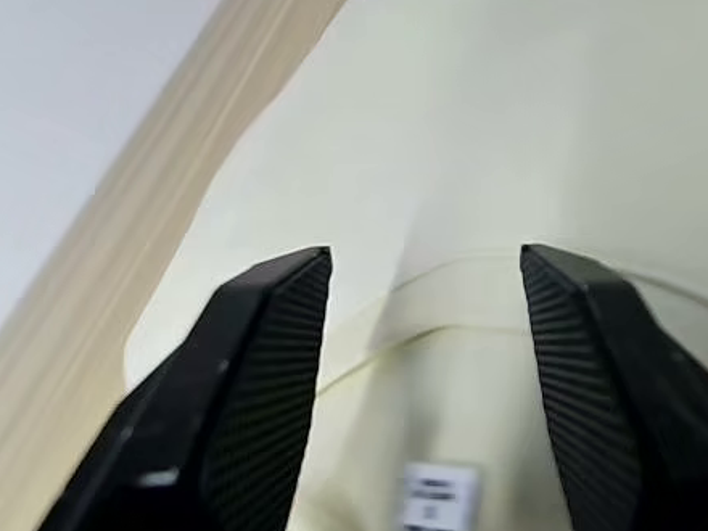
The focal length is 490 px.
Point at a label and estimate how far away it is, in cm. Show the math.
Pixel: (436, 499)
Opposite edges: (401, 509), (475, 509)
Span in pixels = 475 - 401 = 74 px
Actual span ≈ 1.5 cm
Distance from the camera = focal length * actual span / span in pixels = 490 * 1.5 / 74 = 9.9 cm
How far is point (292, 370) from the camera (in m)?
0.077
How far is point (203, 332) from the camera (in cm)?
6.6
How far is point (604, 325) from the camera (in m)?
0.064
